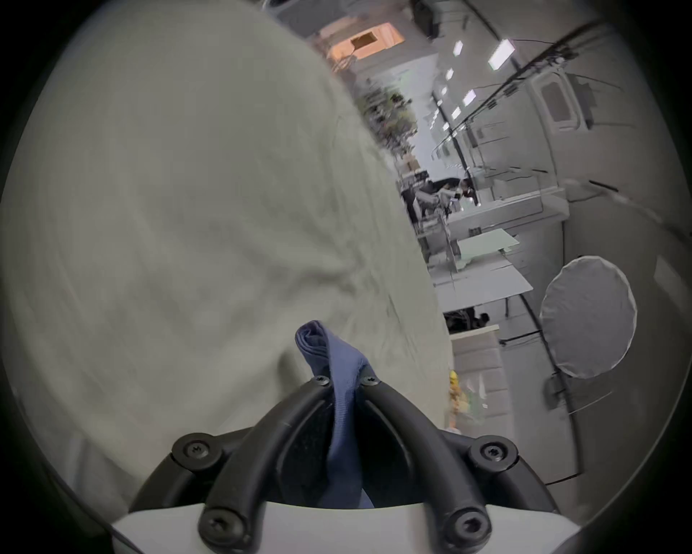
depth to point x=465, y=258 (feet): 11.6
point x=284, y=225 / point x=452, y=247 distance (feet): 13.5
range to point x=492, y=232 (feet): 12.8
deeper of point x=452, y=247 and point x=284, y=225: point x=452, y=247
point-to-point distance point x=492, y=232–point x=335, y=298 (feet): 16.7
depth of point x=468, y=321 (feet): 12.1
